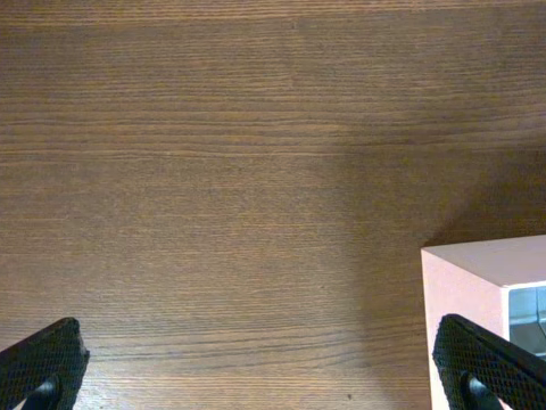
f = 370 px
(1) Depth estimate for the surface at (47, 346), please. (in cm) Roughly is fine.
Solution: 8
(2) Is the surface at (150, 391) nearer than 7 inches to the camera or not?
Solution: no
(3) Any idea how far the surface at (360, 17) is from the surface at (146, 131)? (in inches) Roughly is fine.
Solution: 7
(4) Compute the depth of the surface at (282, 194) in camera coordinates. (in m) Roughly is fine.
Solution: 0.29
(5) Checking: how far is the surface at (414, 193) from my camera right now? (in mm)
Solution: 285
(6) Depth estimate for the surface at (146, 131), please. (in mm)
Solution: 286
